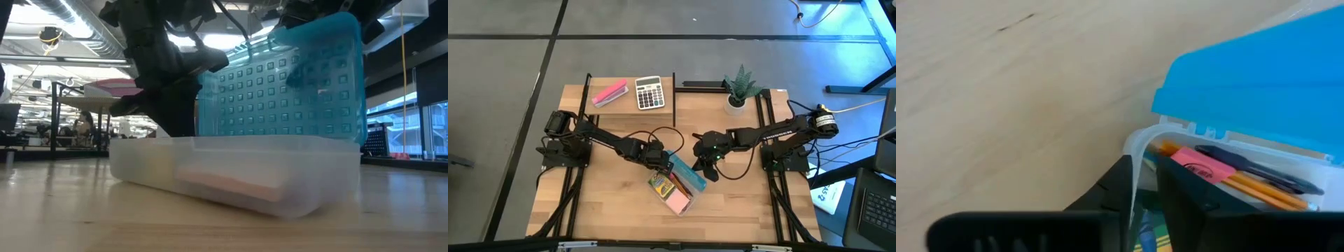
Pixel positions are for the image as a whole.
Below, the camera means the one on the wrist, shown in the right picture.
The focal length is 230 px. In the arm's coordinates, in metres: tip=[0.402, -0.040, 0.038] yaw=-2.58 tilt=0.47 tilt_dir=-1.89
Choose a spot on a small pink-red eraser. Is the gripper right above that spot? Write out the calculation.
Small pink-red eraser: pixel (1201, 166)
Going straight down, the gripper lands at: (1117, 155)
Gap right in the picture: about 0.049 m
Gap up in the picture: about -0.007 m
Picture right, in the arm's axes = (cos(yaw), sin(yaw)) = (cos(-2.58), sin(-2.58)) = (-0.846, -0.533)
Picture up, in the arm's axes = (-sin(yaw), cos(yaw)) = (0.533, -0.846)
Move = gap right * picture right + gap up * picture up = 0.049 * (-0.846, -0.533) + (-0.007) * (0.533, -0.846) = (-0.045, -0.020) m
Target = tip + move = (0.402, -0.040) + (-0.045, -0.020) = (0.357, -0.060) m
Length of the move = sqrt((-0.045)^2 + (-0.020)^2) = 0.049 m
Lined up (within 0.02 m)? 0.049 >= 0.02, so no
